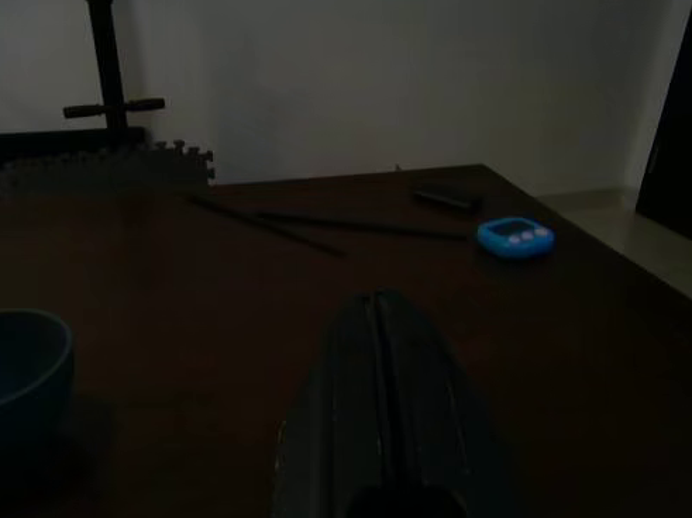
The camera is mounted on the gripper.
From the camera's point of view, is point (365, 330) or point (214, 339) farther away? point (214, 339)
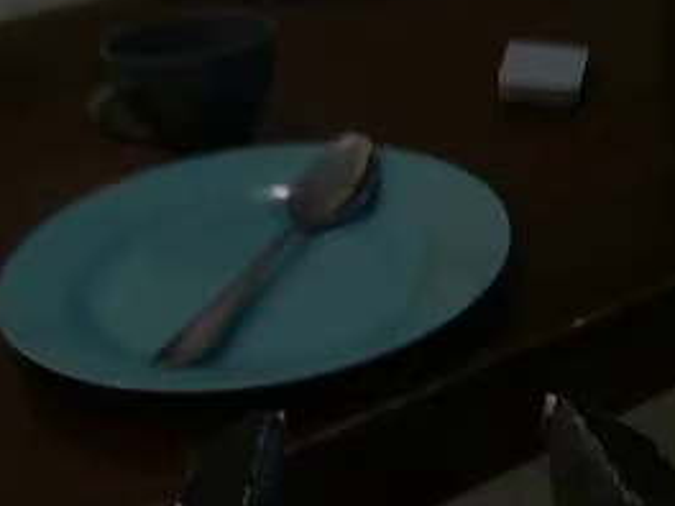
From the camera's point of view, is point (21, 297) or point (129, 144) farther away? point (129, 144)
